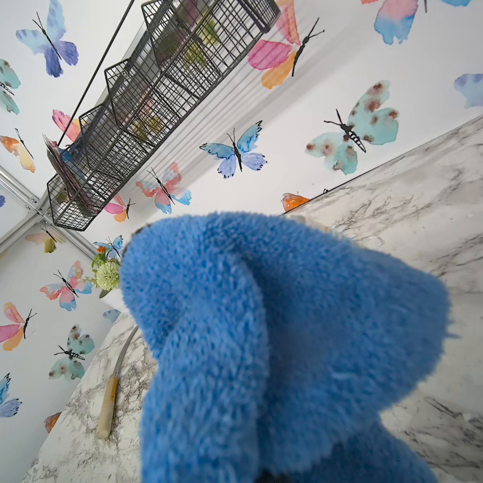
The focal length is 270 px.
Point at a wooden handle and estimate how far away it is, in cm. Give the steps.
Position in the image: (107, 408)
Opposite edges: (102, 439), (111, 375)
Size in the image = √((111 - 102)² + (439 - 375)²) = 65 px
Physical size ≈ 11.9 cm
Distance from the camera = focal length · physical size / size in the image = 270 · 11.9 / 65 = 49.4 cm
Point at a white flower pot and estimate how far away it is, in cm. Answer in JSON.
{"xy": [113, 299], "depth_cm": 68.2}
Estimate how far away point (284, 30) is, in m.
0.411
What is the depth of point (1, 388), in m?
0.679
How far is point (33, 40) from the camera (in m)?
0.544
